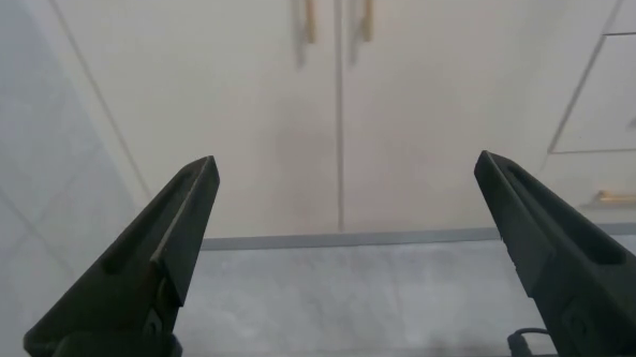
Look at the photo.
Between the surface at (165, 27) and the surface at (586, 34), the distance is 62 centimeters.
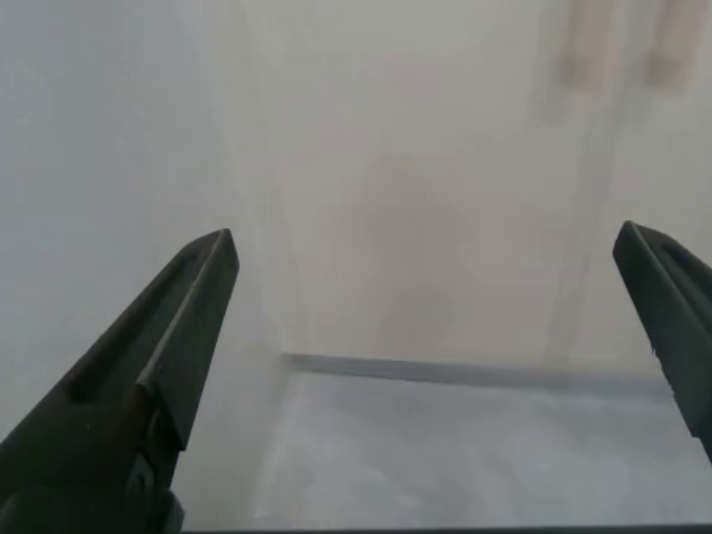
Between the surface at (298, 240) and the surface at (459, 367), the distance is 32 centimeters.
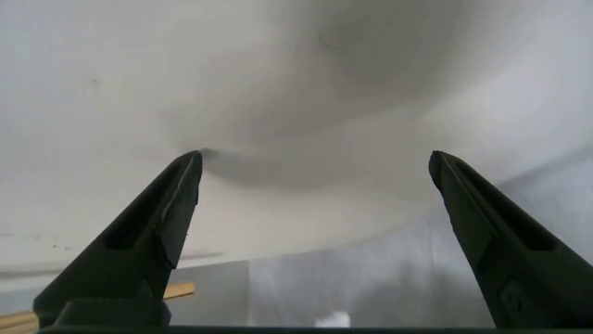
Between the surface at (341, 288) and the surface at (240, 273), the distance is 33 centimeters.
